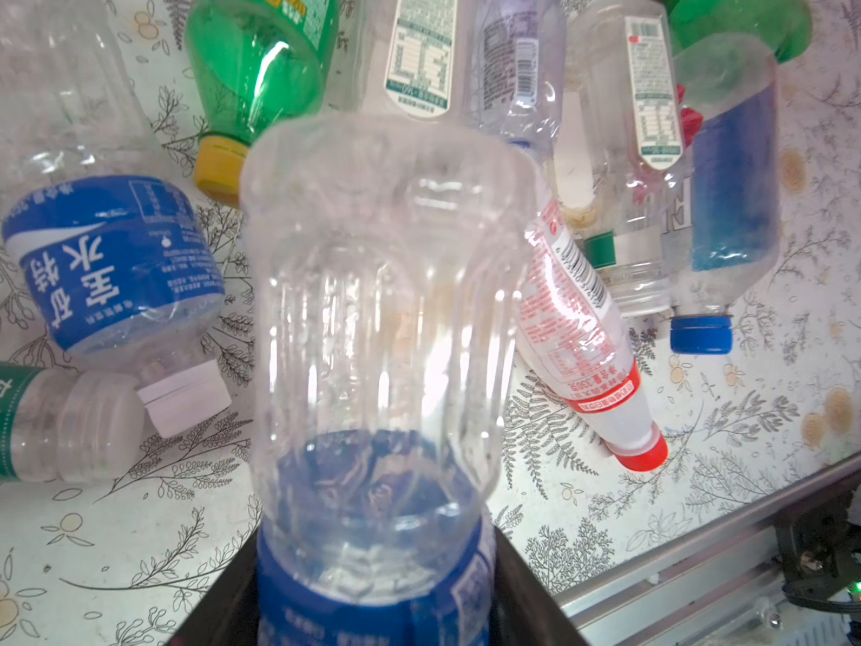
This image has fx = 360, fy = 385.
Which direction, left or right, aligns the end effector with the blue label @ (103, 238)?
Left for the blue label @ (103, 238).
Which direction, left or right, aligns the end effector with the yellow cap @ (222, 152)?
Left for the yellow cap @ (222, 152).
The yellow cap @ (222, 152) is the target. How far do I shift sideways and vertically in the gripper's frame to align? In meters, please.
Shift 0.063 m left and 0.084 m up.
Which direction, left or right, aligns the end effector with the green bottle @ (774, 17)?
Right for the green bottle @ (774, 17).
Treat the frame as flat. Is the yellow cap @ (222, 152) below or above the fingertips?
In the frame, the yellow cap @ (222, 152) is above the fingertips.
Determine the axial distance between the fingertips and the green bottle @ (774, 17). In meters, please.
About 0.234 m.
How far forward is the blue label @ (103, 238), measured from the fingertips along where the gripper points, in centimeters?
6.4 cm ahead.
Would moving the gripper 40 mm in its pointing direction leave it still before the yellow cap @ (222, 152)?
Yes.
